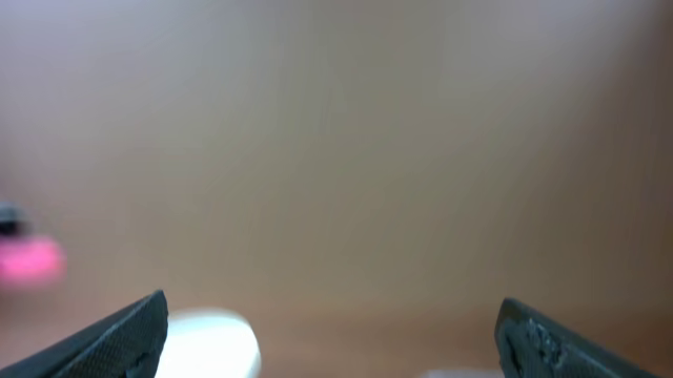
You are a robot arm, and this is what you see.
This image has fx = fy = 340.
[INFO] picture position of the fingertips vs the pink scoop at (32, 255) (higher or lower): lower
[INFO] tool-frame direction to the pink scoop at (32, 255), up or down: down
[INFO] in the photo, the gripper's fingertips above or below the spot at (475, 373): above
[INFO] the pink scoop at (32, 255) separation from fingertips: 39.7 cm
